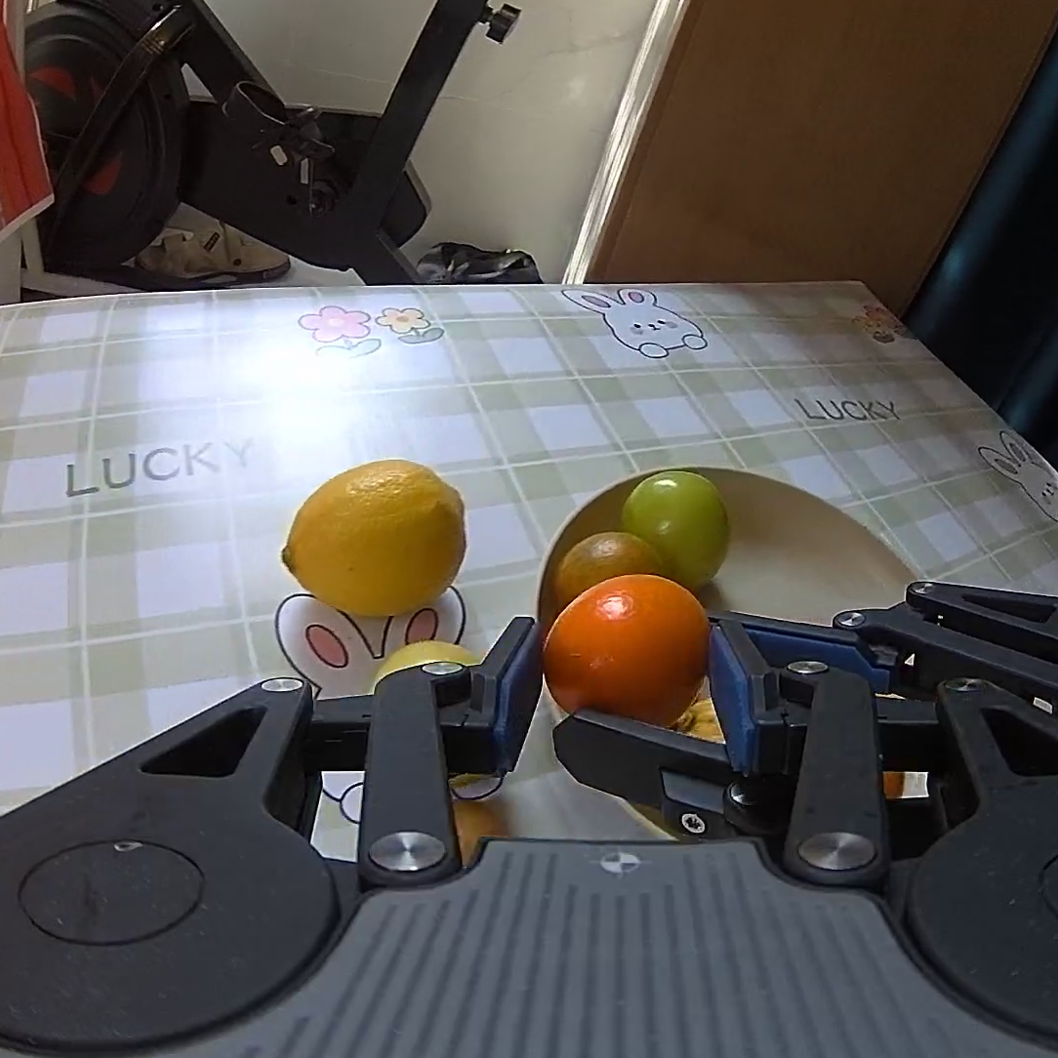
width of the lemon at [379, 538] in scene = 2.2 in
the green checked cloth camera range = 9.5 in
